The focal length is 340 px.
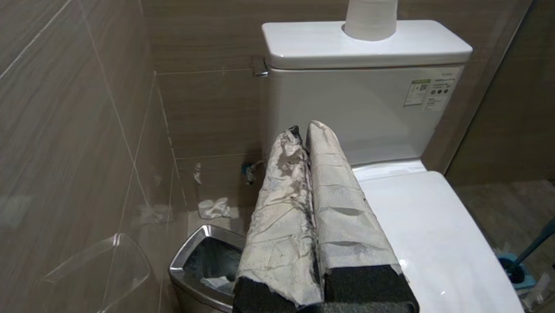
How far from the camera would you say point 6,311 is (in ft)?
0.91

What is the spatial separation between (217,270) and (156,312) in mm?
264

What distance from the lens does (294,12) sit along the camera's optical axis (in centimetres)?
92.0

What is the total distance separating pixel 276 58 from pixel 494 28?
775 millimetres

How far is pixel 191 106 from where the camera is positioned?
1074 millimetres

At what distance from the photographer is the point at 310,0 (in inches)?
35.65

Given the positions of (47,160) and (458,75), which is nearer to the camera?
(47,160)

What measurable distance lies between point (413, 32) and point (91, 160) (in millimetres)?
727

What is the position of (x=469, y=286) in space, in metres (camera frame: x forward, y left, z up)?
(0.640, -0.359, -0.243)

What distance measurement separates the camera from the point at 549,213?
0.94m

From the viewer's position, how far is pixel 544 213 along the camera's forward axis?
95.1 cm

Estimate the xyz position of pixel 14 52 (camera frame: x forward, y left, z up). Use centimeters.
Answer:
(31.4, 24.8, 9.7)

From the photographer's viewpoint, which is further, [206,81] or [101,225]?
[206,81]

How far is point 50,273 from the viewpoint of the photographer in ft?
1.15

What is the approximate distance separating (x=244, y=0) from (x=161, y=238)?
0.65m

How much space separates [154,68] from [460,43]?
2.587 feet

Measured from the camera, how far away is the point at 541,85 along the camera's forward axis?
0.95 meters

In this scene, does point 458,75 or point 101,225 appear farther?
point 458,75

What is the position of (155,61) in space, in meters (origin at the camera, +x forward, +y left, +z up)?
(0.953, 0.344, 0.266)

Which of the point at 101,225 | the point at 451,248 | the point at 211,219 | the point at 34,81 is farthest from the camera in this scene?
the point at 211,219

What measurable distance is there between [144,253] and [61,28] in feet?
1.55

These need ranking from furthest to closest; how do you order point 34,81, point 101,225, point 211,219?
point 211,219, point 101,225, point 34,81

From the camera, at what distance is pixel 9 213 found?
29.1 cm
